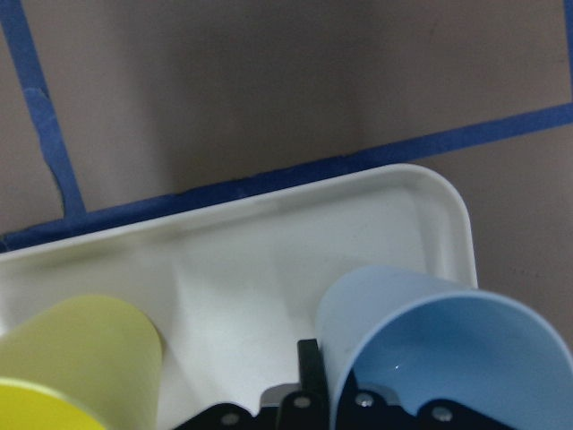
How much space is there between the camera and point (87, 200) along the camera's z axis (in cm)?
18.1

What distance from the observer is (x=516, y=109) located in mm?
200

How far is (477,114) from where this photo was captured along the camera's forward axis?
19.8 cm

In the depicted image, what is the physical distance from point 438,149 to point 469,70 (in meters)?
0.039

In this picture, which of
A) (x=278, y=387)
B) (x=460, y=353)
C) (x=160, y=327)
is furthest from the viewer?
(x=160, y=327)

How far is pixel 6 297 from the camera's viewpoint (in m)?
0.181

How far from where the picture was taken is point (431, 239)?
202 millimetres

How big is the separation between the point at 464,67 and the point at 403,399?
15.2 cm

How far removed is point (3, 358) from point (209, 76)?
0.416 feet

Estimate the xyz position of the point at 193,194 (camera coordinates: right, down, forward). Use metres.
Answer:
(-0.043, -0.010, 0.187)

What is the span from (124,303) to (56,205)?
5.2 cm

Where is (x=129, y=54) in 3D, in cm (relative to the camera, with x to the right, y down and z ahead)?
(-6.6, -6.8, 17.3)

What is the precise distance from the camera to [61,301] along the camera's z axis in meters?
0.181

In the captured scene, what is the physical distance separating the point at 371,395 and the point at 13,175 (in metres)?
0.166

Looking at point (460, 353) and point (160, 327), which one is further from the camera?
point (160, 327)

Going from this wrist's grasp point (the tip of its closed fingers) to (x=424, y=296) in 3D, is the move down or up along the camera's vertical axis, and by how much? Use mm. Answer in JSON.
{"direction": "up", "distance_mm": 31}

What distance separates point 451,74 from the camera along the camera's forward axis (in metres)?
0.192

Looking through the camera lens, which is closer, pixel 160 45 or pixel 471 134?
pixel 160 45

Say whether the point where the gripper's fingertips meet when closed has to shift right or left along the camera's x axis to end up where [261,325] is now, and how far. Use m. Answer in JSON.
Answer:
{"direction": "left", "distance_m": 0.025}

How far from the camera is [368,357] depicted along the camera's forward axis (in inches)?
7.77

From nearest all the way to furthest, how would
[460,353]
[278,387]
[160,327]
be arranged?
[278,387] < [460,353] < [160,327]

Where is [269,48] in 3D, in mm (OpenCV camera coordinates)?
(-9, -73, 180)

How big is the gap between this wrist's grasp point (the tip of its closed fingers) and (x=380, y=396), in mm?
46

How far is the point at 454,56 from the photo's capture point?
191mm

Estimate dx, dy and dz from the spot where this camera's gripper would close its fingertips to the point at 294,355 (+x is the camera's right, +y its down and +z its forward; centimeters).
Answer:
(-1.0, 1.1, 4.4)

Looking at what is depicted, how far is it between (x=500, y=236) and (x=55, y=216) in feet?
0.695

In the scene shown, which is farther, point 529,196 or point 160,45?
point 529,196
